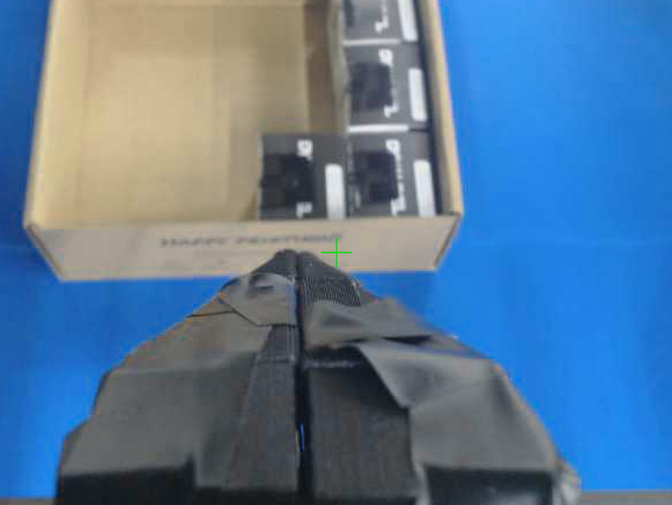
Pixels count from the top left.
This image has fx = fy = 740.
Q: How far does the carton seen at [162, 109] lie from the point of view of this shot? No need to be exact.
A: Around 48 cm
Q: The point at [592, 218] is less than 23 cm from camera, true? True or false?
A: False
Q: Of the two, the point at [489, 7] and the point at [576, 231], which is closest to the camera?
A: The point at [576, 231]
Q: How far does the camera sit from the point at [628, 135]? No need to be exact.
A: Around 50 cm
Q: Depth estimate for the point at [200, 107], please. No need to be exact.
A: Around 48 cm
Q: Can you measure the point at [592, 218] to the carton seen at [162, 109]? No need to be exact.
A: Around 28 cm
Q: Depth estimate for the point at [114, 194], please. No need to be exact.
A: Around 45 cm
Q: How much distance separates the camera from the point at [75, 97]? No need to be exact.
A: Around 45 cm
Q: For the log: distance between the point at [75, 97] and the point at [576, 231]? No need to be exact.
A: Around 32 cm
